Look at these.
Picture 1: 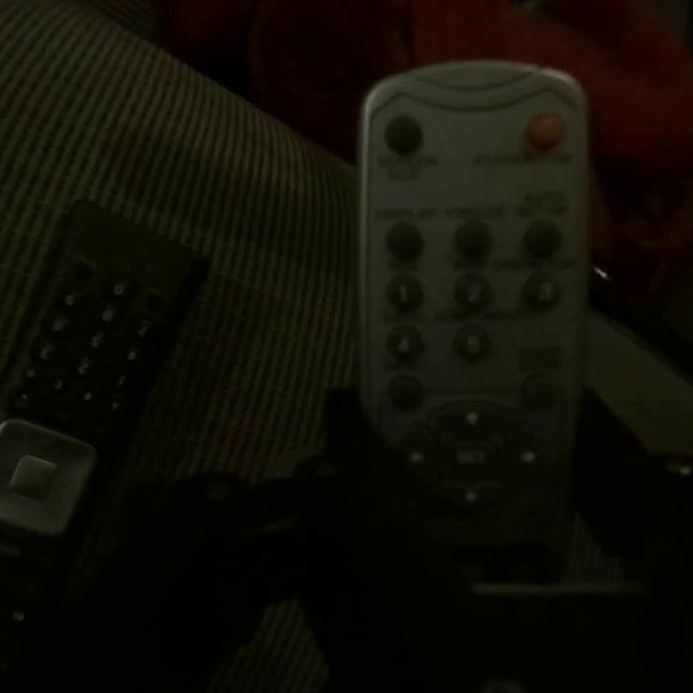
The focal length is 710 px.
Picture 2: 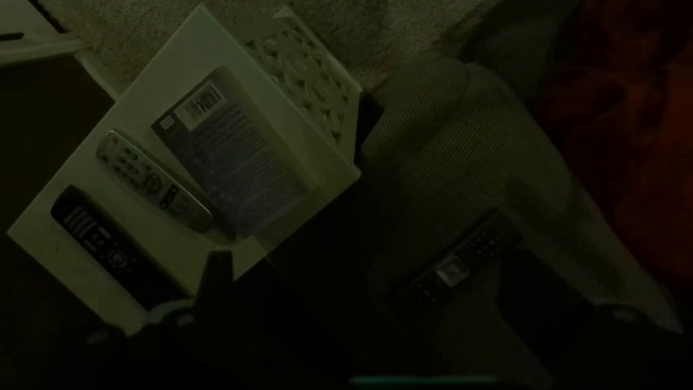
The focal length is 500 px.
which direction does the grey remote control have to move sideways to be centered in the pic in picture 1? Left.
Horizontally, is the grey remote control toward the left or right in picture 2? Left.
